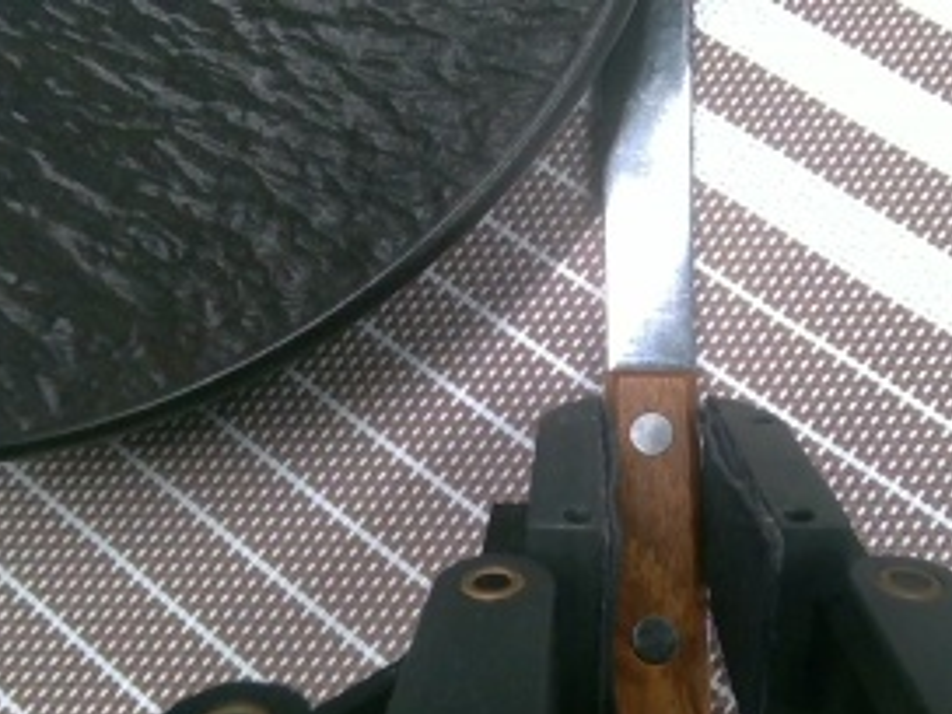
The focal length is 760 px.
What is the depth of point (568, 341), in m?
0.12
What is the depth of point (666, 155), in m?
0.11
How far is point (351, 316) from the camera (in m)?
0.10
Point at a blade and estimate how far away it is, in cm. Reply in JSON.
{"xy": [649, 75], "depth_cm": 10.7}
